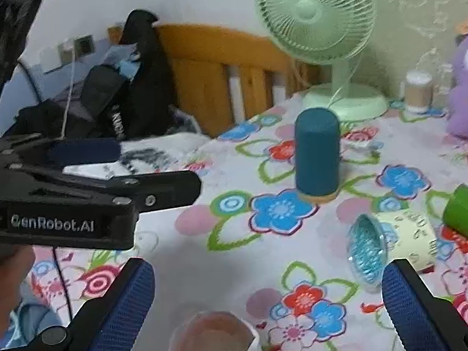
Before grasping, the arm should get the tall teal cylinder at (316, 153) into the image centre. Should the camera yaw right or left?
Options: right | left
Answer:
right
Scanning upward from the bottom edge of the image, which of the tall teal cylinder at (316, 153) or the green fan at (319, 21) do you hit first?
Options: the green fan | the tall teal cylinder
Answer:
the tall teal cylinder
